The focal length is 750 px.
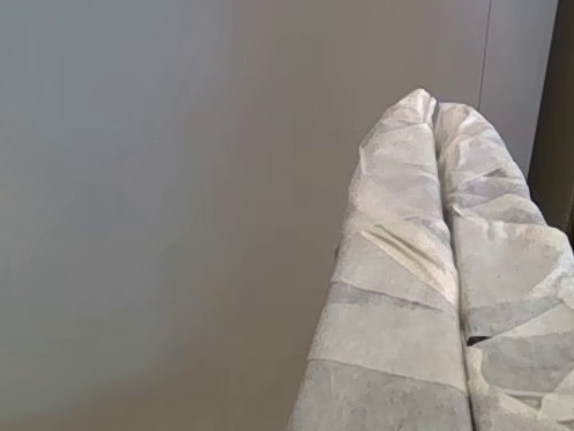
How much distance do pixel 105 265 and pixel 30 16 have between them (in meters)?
0.153

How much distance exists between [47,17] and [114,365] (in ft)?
0.779

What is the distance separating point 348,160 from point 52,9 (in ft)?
0.688

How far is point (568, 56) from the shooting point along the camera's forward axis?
0.554 m

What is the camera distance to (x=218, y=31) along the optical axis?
1.210 feet

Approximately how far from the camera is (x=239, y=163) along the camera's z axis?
429mm

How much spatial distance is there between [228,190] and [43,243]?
0.335 feet

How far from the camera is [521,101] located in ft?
1.775

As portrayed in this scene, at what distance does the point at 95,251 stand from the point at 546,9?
32.9 cm

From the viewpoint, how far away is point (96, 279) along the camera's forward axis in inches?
16.88

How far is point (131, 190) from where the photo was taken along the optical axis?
0.401 metres

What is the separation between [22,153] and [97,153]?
35mm

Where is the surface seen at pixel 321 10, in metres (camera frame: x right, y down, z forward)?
(0.018, -0.108, 0.394)

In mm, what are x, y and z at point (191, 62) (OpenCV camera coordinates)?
(-46, -75, 372)

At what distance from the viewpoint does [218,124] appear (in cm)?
40.5

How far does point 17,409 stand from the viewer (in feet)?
1.512

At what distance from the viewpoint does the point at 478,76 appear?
19.55 inches

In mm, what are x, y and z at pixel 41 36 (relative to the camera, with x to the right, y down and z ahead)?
(-102, -75, 325)
